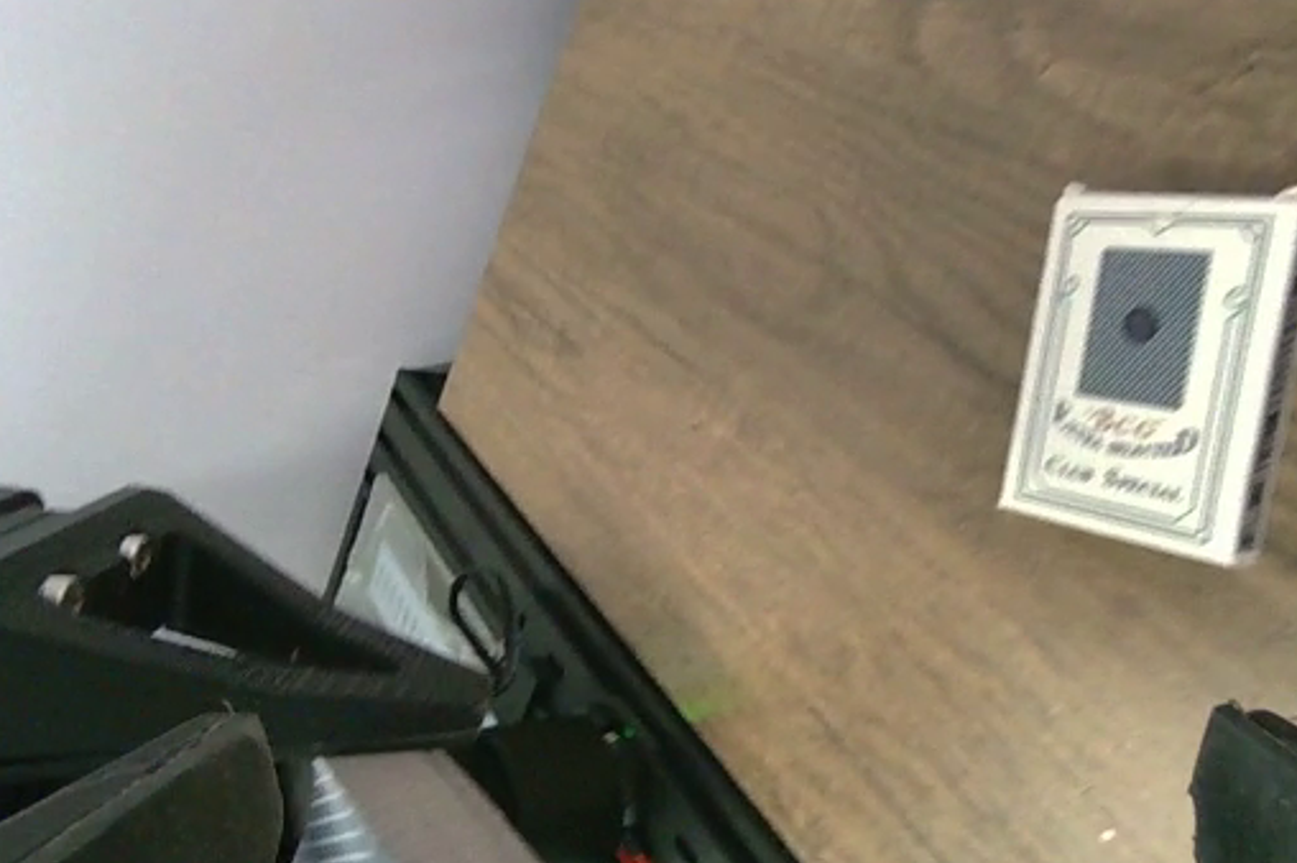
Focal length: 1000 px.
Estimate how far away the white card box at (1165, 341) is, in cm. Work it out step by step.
Physical size ≈ 8.9 cm
Edge pixels: (1125, 540), (1194, 197)
Apparent size = √((1194 - 1125)² + (540 - 197)²) = 350 px
Distance from the camera = focal length · physical size / apparent size = 1000 · 8.9 / 350 = 25.4 cm
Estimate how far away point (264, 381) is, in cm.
57.7
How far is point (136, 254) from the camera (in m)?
0.503
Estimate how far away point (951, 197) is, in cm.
32.8
